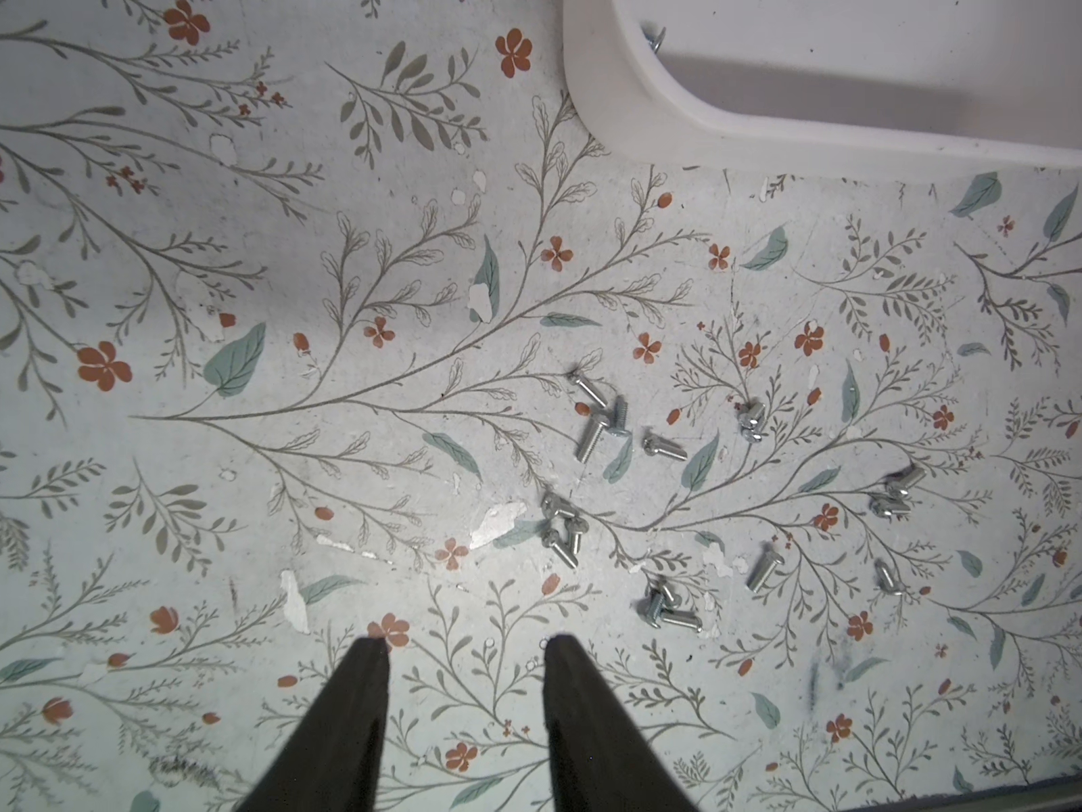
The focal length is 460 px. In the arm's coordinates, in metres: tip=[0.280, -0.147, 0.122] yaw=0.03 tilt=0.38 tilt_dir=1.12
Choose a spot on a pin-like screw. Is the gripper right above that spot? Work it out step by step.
Pin-like screw: at (597, 424)
Spot straight below the gripper: (431, 485)
Gap right in the picture ≈ 0.080 m
Gap up in the picture ≈ 0.024 m
Picture right, in the arm's axes = (cos(yaw), sin(yaw)) = (cos(0.03), sin(0.03)) = (1.000, 0.030)
Picture up, in the arm's axes = (-sin(yaw), cos(yaw)) = (-0.030, 1.000)
Move = gap right × picture right + gap up × picture up = 0.080 × (1.000, 0.030) + 0.024 × (-0.030, 1.000) = (0.079, 0.026) m
Target = tip + move = (0.280, -0.147) + (0.079, 0.026) = (0.359, -0.121) m
Length of the move = √(0.079² + 0.026²) = 0.083 m
Lined up (within 0.02 m)? 0.083 ≥ 0.02, so no
